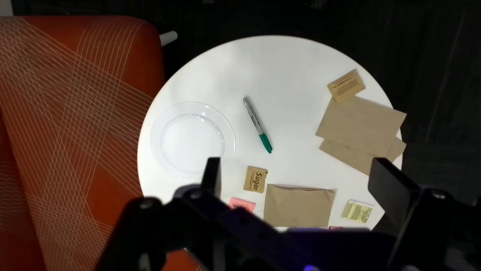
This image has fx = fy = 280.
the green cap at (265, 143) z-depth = 60 cm.
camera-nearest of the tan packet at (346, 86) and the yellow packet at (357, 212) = The tan packet.
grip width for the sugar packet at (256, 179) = 5 cm.
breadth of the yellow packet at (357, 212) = 7 cm.
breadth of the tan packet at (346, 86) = 7 cm.
